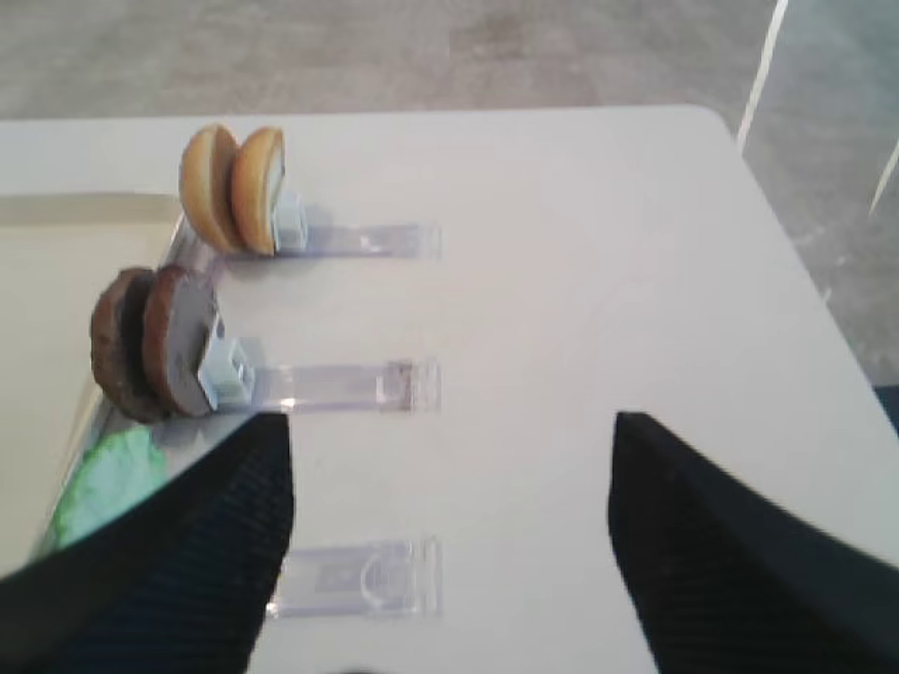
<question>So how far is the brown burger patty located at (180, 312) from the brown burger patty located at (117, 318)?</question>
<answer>3.1 centimeters</answer>
